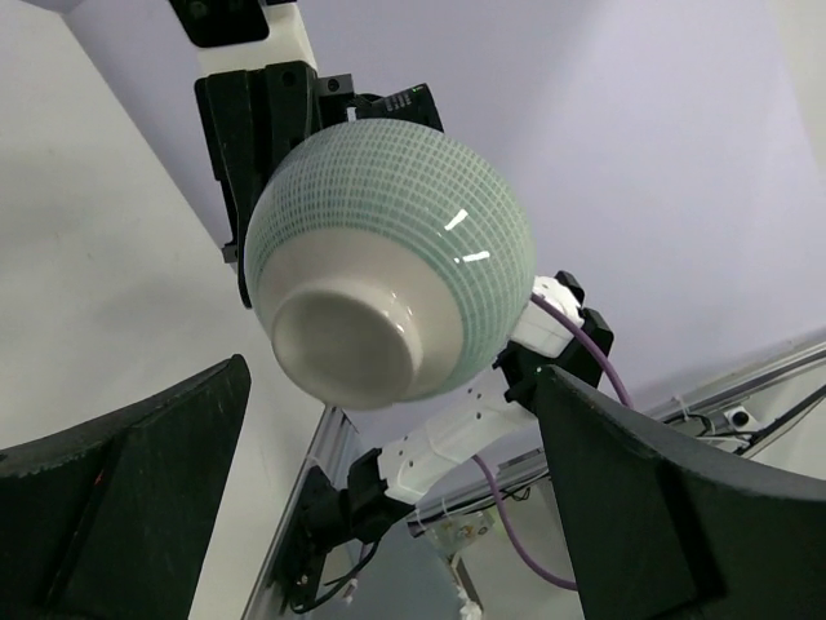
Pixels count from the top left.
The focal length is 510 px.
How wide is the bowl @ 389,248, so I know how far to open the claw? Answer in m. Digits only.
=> 0.100
